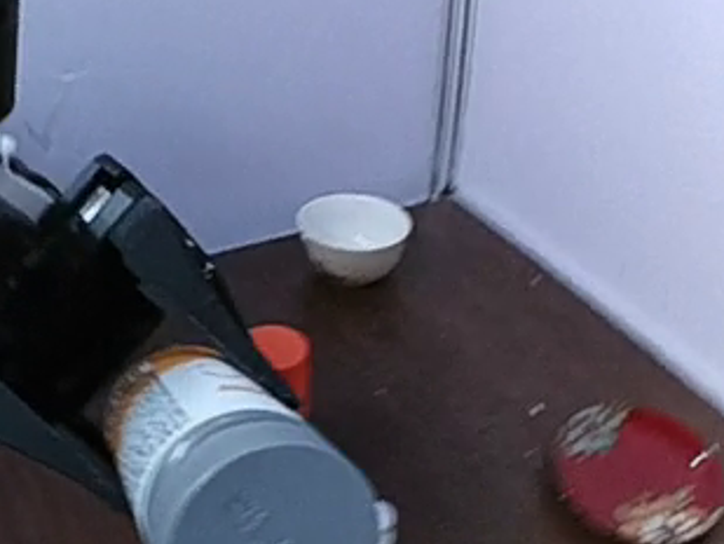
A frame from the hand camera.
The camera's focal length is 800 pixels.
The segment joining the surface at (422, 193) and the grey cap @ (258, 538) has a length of 0.942 m.
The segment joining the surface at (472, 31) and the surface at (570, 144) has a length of 0.203 m.
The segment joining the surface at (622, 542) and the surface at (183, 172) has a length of 0.595 m.
